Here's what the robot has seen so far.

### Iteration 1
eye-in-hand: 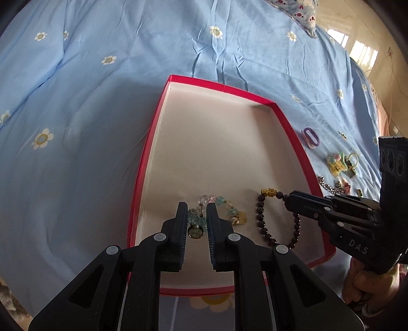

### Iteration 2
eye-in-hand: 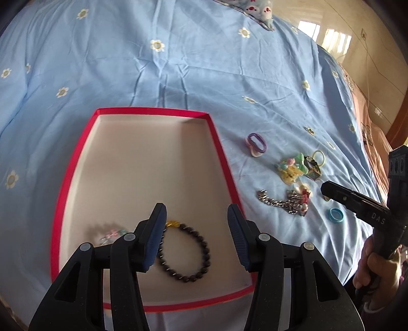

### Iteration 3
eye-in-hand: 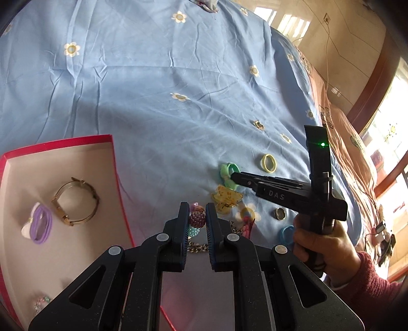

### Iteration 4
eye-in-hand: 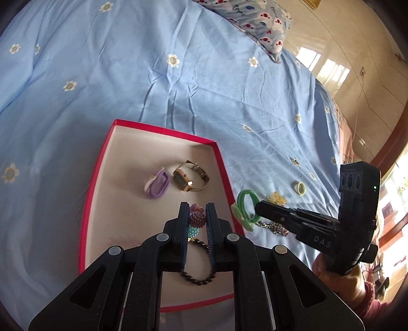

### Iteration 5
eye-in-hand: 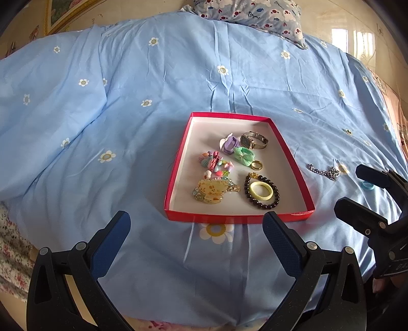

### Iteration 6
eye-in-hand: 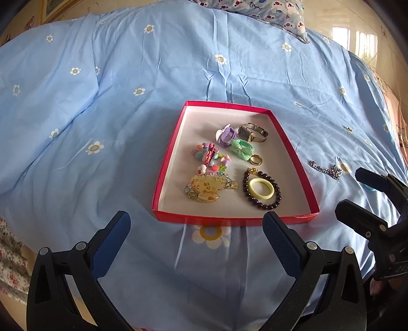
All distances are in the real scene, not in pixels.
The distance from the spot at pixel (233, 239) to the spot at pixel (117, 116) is 0.448 metres.
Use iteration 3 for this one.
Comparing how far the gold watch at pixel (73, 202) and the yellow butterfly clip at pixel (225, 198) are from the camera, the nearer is the gold watch.
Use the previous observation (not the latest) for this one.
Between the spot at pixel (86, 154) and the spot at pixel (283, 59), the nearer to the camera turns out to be the spot at pixel (86, 154).
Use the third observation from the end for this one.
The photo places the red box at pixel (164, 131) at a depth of 0.292 metres.
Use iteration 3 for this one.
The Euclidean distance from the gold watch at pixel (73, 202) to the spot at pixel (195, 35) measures 0.528 metres.
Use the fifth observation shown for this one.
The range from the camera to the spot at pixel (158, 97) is 0.575 metres.
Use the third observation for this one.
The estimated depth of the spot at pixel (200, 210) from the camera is 0.123 metres.
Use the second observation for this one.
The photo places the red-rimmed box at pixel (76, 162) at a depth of 0.169 metres.
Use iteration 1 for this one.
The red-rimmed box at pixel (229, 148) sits 0.197 metres from the camera.
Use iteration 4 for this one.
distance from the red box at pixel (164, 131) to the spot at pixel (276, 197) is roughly 0.271 metres
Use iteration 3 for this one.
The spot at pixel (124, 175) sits 0.206 metres from the camera.
